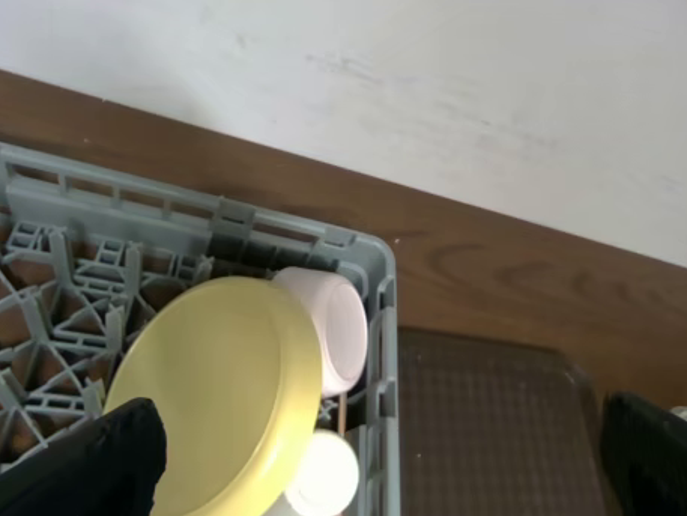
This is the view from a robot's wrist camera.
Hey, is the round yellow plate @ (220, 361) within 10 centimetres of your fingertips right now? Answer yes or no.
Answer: No.
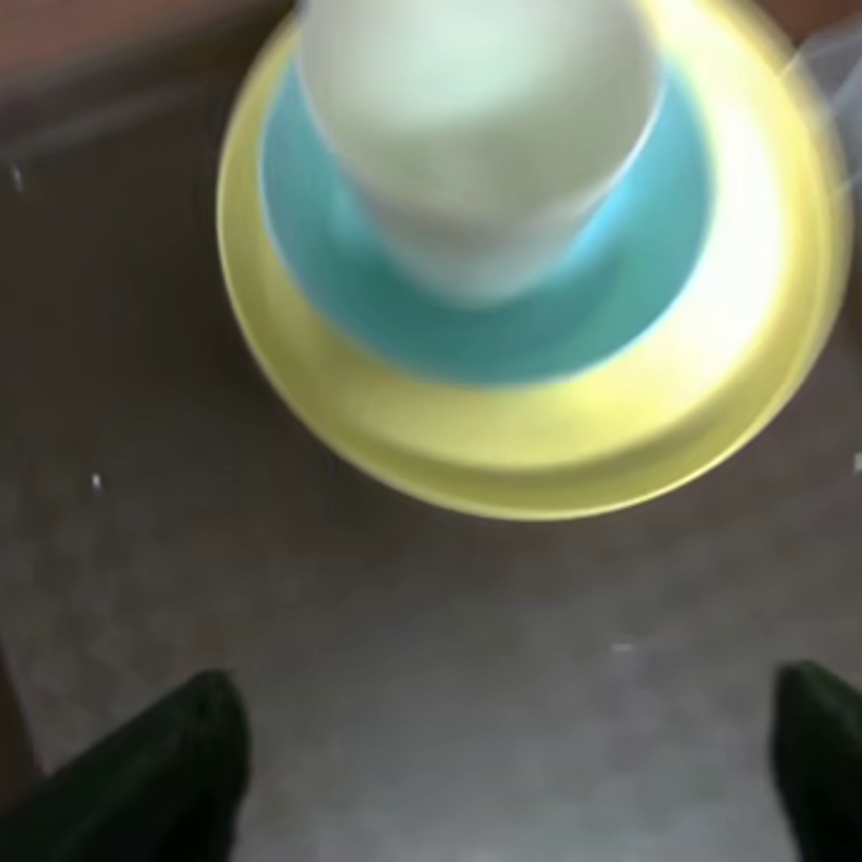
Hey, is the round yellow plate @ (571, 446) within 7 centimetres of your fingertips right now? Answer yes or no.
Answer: No.
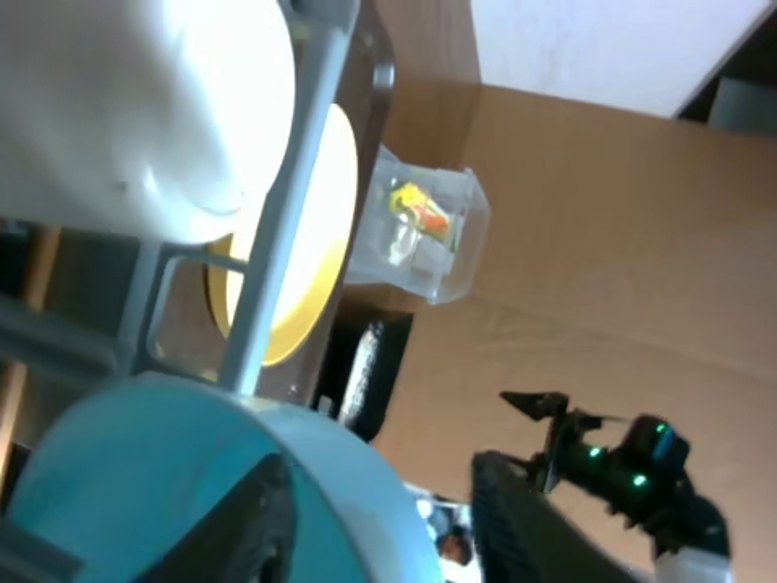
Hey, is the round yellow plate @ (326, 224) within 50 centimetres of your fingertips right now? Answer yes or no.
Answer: Yes.
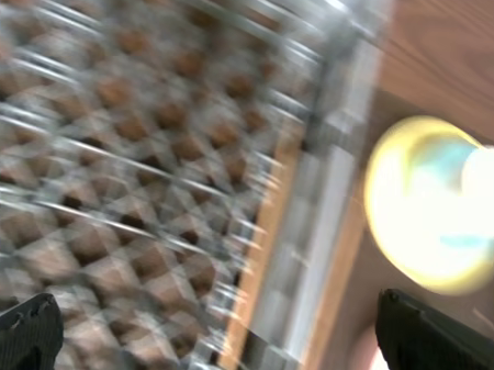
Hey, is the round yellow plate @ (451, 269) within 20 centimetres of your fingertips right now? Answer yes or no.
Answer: No.
